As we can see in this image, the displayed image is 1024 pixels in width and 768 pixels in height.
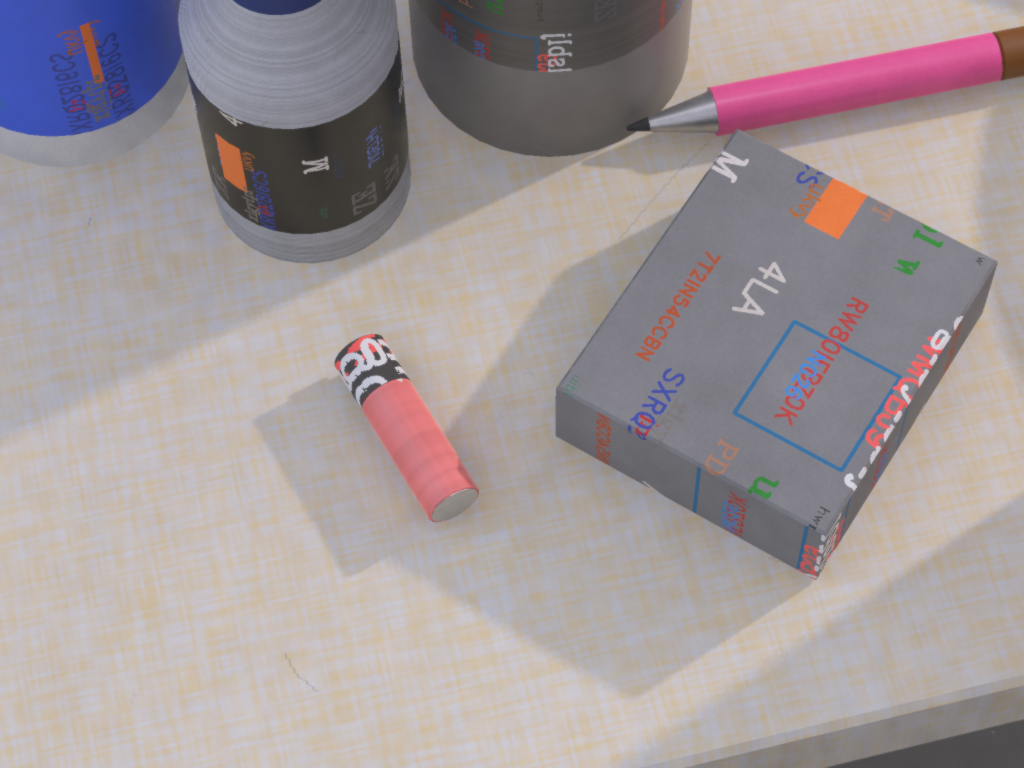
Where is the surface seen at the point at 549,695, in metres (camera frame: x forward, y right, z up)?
(0.632, 0.009, -0.075)

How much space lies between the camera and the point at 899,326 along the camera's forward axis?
2.120 feet

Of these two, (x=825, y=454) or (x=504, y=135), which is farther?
(x=504, y=135)

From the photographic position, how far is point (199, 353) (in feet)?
2.220

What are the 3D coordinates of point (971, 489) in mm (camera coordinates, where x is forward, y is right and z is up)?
(656, 115, -26)

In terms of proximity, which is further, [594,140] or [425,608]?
[594,140]

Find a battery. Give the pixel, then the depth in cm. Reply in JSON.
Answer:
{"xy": [406, 428], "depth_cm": 65.0}

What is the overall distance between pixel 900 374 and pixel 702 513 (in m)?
0.059

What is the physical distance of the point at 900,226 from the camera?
0.659 meters

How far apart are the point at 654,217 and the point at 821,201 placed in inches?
2.00

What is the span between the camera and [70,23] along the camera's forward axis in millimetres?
649

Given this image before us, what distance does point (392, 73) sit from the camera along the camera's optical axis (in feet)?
2.107

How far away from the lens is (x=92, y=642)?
2.100 feet

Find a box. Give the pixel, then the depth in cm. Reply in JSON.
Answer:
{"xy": [773, 351], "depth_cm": 64.3}

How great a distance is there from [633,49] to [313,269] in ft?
0.332

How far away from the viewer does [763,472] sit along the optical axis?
62.8 centimetres

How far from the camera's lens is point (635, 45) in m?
0.669

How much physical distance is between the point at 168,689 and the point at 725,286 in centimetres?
16.8
